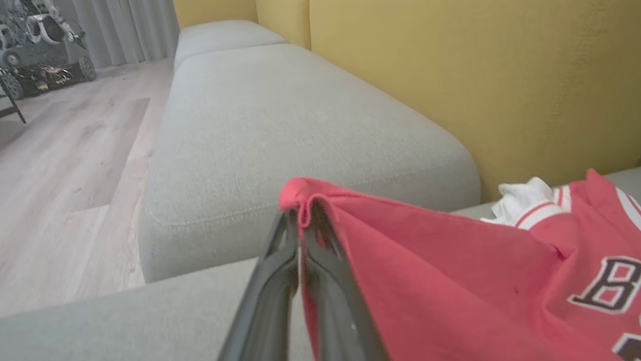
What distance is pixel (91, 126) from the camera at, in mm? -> 1553 mm
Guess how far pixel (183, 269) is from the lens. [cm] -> 38.5 cm
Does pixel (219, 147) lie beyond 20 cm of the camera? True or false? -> true
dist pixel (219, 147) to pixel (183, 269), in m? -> 0.204 m
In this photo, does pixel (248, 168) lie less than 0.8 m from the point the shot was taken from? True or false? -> true
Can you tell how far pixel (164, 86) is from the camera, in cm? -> 212.8 cm
